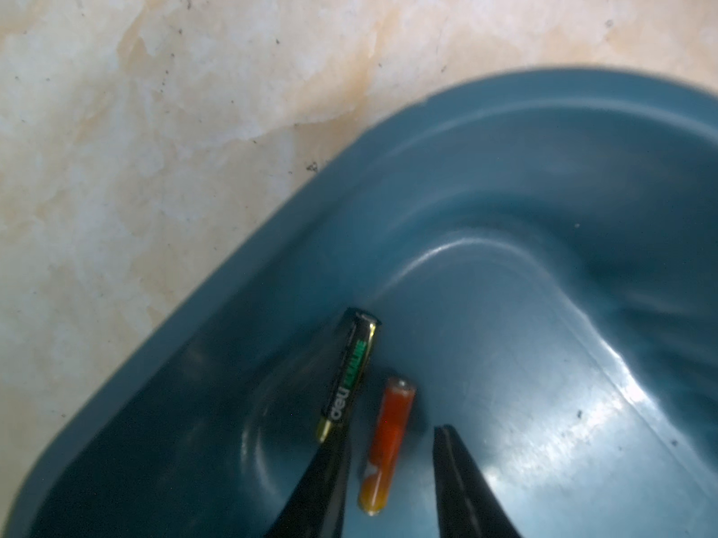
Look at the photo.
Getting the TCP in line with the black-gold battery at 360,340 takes 1.4 centimetres to the left and 2.1 centimetres up.
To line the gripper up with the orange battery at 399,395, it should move 0.0 centimetres to the left and 0.4 centimetres up.
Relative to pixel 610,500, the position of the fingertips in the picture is higher.
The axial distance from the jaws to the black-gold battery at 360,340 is 2.0 centimetres.
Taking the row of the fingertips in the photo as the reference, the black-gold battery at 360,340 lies above it.
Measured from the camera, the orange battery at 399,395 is 10.6 centimetres away.
